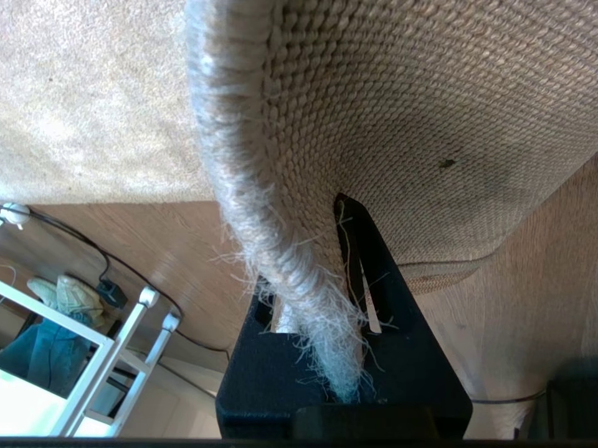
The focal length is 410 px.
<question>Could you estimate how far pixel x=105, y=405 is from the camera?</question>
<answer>163.1 centimetres</answer>
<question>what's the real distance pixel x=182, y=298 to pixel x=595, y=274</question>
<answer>83.0 centimetres</answer>
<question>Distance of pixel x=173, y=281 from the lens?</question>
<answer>90.2 centimetres</answer>
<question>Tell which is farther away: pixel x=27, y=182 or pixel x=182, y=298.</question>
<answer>pixel x=182, y=298</answer>
